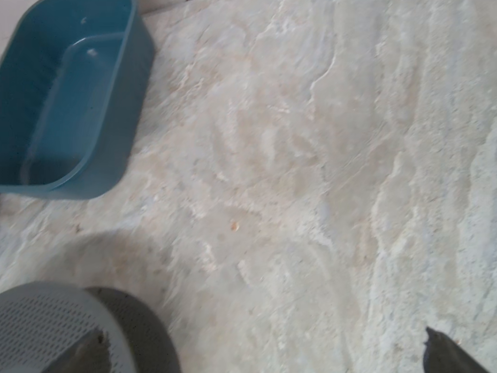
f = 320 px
The gap between the jaw tips and the blue bin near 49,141 is about 404 millimeters.
The dark grey perforated spool near 31,322 is positioned to the gripper's left.
